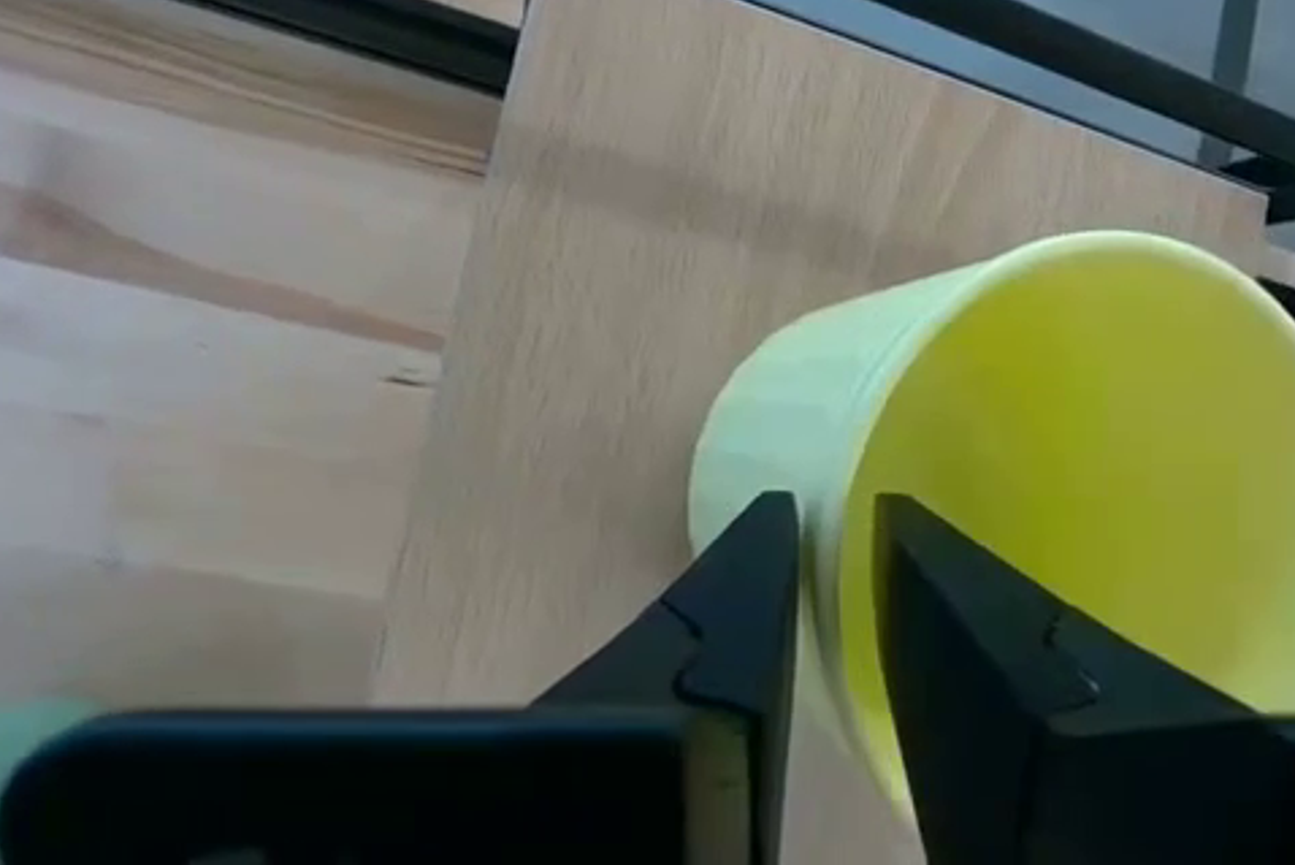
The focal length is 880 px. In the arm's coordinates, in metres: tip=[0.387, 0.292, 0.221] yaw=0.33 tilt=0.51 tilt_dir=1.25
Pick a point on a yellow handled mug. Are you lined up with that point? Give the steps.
Yellow handled mug: pixel (1076, 389)
Going straight down, the gripper lands at: (690, 492)
Offset right in the image: about 0.054 m
Offset up in the image: about 0.019 m
Image right, in the arm's axes = (cos(yaw), sin(yaw)) = (cos(0.33), sin(0.33)) = (0.946, 0.324)
Image up, in the arm's axes = (-sin(yaw), cos(yaw)) = (-0.324, 0.946)
Move = offset right * image right + offset up * image up = 0.054 * (0.946, 0.324) + 0.019 * (-0.324, 0.946) = (0.045, 0.035) m
New position = tip + move = (0.387, 0.292) + (0.045, 0.035) = (0.432, 0.327) m
Length of the move = sqrt(0.045^2 + 0.035^2) = 0.057 m
Lined up (within 0.02 m)? 0.057 >= 0.02, so no
